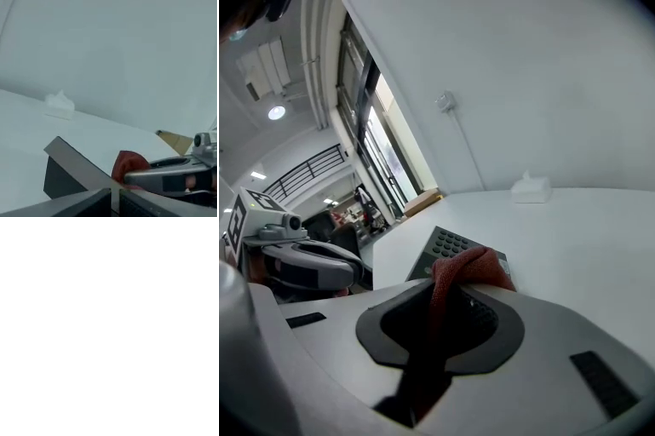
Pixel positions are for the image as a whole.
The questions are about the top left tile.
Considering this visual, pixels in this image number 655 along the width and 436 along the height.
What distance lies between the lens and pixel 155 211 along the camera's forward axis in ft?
0.217

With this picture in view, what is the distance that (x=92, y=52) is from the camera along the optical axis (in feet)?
1.982

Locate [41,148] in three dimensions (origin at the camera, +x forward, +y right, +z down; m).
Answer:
(0.304, -0.159, 0.093)

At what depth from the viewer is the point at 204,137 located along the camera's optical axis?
16.9 centimetres

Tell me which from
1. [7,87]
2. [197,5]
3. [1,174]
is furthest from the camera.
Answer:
[197,5]

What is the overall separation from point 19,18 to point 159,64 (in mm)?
707

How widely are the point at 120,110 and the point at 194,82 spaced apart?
62.5 centimetres

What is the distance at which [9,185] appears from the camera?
0.186m

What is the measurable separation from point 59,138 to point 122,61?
0.579 m

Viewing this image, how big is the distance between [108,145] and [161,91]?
0.564 metres

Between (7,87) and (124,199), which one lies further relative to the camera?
(7,87)

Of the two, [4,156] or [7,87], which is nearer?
[4,156]

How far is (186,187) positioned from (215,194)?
0.044m

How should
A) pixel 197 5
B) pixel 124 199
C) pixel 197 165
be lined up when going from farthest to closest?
pixel 197 5, pixel 197 165, pixel 124 199

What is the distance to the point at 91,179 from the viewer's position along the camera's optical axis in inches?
5.62

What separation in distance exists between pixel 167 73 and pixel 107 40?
1.391ft

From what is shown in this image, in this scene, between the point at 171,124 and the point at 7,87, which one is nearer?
the point at 7,87

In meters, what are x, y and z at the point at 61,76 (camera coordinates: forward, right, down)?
(0.598, -0.204, -0.142)

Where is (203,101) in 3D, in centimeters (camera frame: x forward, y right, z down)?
(108.4, 83.9, -7.7)

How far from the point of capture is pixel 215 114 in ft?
4.303

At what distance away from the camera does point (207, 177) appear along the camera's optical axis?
0.123 metres

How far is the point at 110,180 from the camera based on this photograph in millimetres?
143

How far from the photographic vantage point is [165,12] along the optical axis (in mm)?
632
